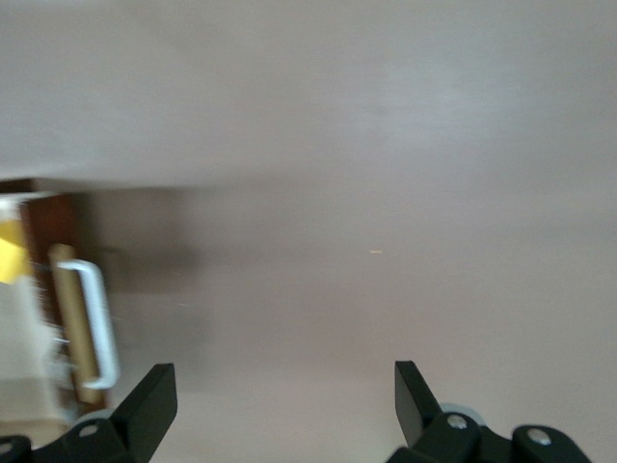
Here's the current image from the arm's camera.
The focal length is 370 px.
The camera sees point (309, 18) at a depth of 19.4 in.
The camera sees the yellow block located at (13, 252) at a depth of 16.3 in.
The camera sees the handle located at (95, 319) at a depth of 17.6 in.
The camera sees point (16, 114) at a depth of 21.2 in.
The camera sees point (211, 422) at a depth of 25.6 in.
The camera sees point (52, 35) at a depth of 20.1 in.
